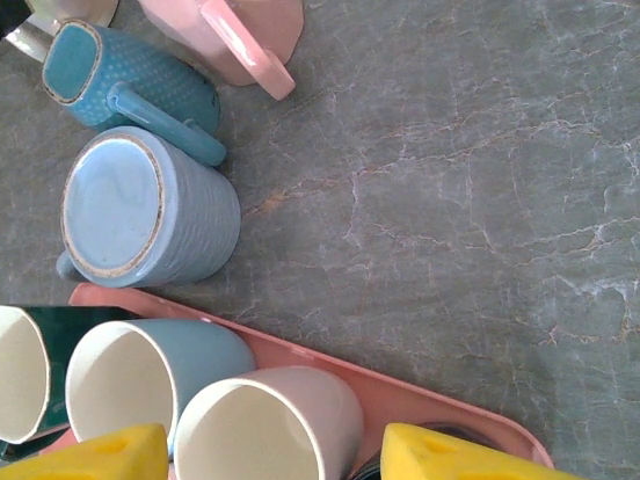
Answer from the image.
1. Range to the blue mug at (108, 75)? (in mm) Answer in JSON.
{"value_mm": 273}
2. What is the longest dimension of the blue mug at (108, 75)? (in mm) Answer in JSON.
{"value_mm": 119}
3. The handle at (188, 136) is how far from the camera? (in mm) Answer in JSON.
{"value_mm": 294}
